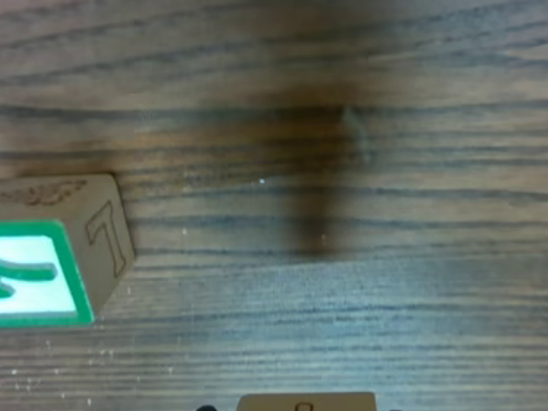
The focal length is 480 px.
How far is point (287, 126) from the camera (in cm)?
12.4
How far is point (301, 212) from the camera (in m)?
0.136
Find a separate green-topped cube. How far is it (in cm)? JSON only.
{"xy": [37, 243], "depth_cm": 10.8}
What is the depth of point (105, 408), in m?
0.175
